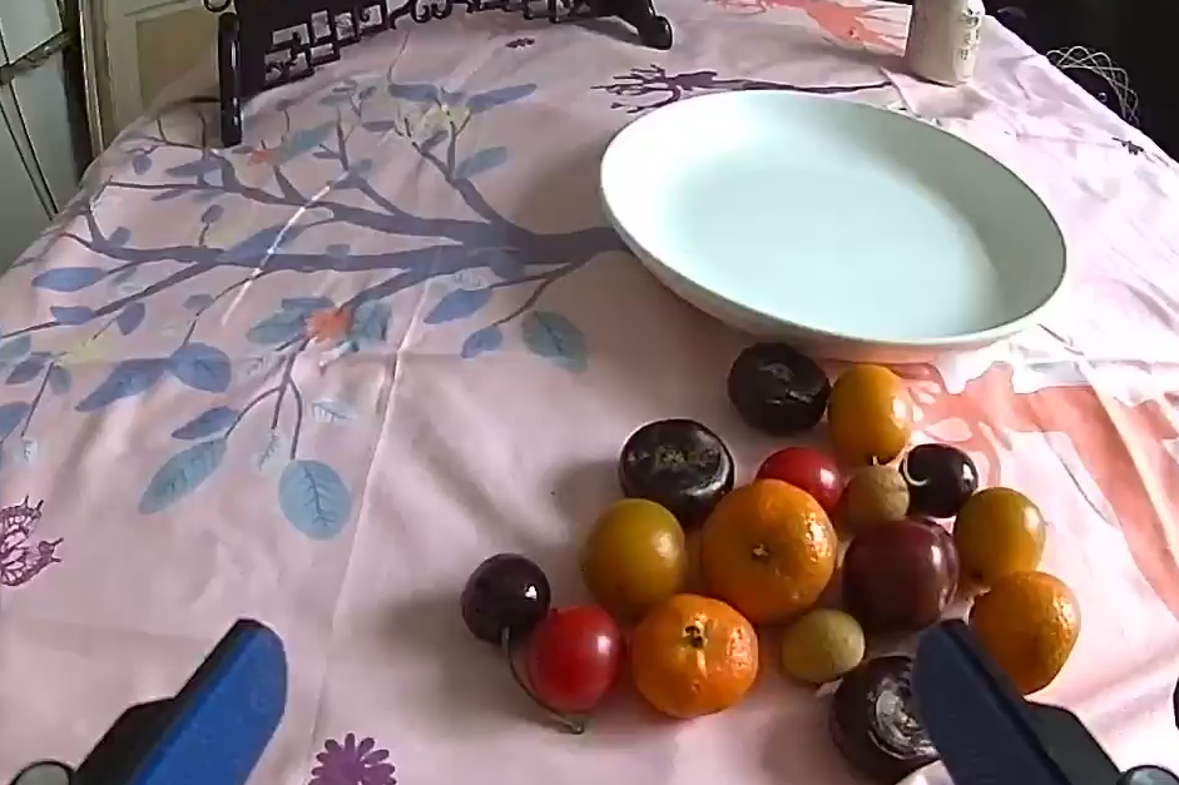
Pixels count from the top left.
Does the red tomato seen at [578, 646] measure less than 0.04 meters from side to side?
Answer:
yes
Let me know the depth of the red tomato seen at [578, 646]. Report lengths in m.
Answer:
roughly 0.213 meters
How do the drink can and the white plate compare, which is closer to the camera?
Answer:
the white plate
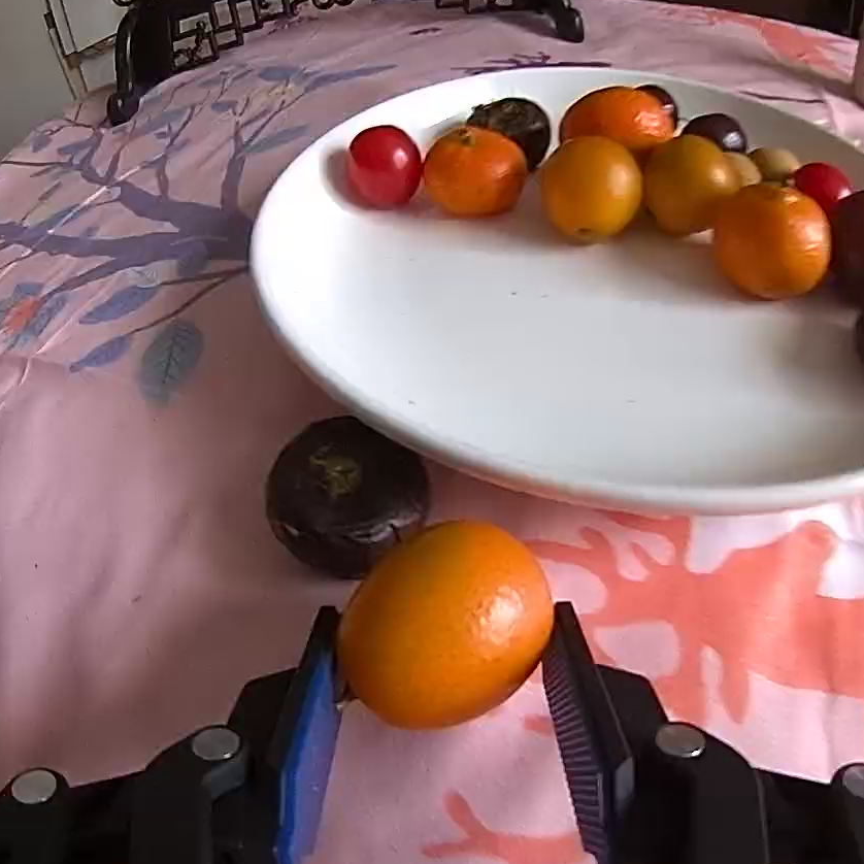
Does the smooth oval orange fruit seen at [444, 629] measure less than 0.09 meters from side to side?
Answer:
yes
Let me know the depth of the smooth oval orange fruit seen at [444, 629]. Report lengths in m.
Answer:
roughly 0.100 meters
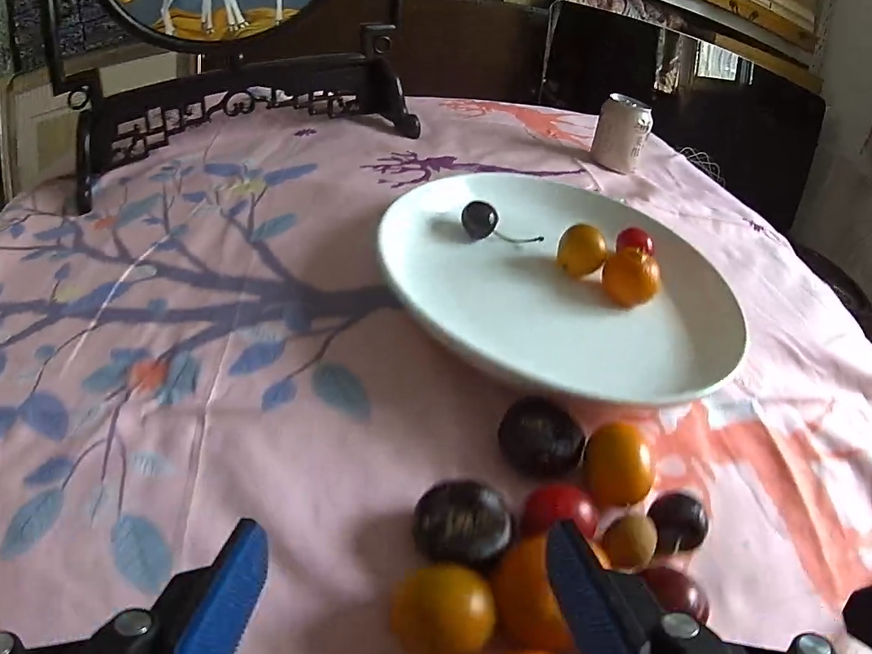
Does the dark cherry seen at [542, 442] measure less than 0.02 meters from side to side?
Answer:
no
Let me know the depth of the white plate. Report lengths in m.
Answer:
roughly 0.309 meters
